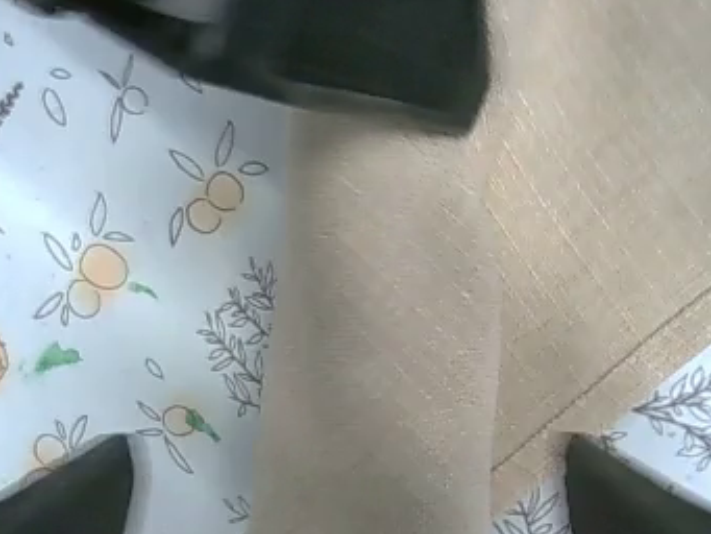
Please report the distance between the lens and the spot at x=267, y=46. 4.1 inches
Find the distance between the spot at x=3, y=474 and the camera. 8.4 inches
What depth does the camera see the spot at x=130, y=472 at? 5.4 inches
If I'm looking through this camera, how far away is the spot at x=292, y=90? 4.4 inches
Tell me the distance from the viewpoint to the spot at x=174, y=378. 8.1 inches
